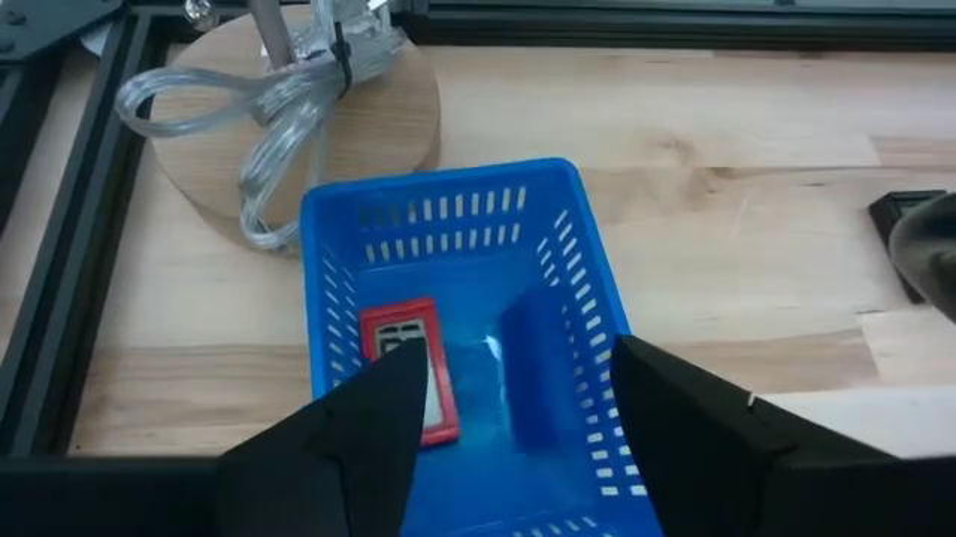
| range to the square blue bin located at column 472, row 237 from gripper tips | 0.13 metres |
